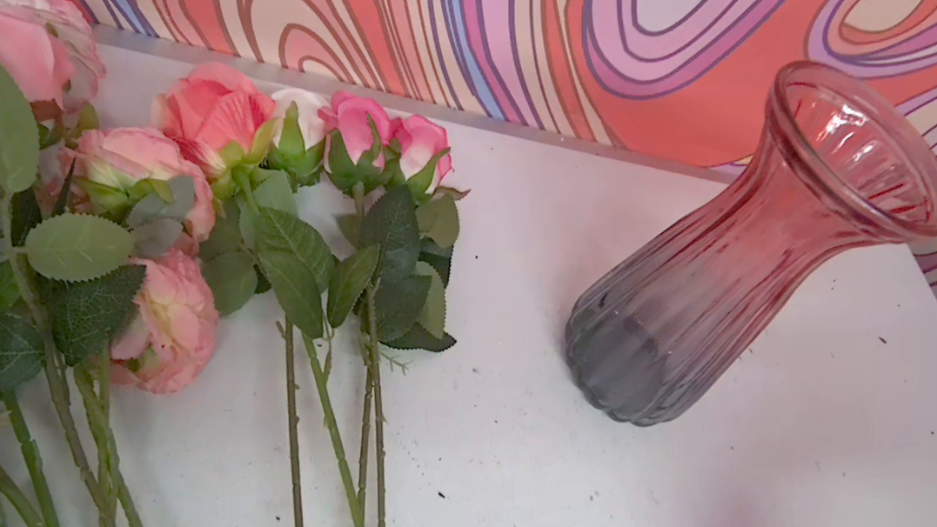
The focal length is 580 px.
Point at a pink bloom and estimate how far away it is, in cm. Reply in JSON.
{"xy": [163, 352], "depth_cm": 28.9}
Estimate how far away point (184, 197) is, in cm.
30.8
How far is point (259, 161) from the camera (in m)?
0.37
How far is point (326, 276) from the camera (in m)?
0.35
